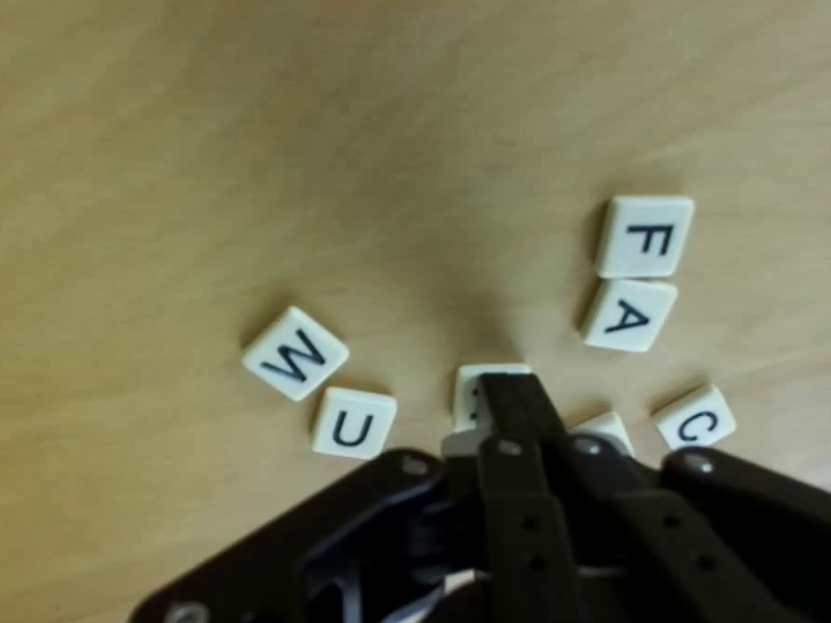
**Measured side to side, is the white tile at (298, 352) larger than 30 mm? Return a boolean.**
False

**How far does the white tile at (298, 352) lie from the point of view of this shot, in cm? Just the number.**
15.5

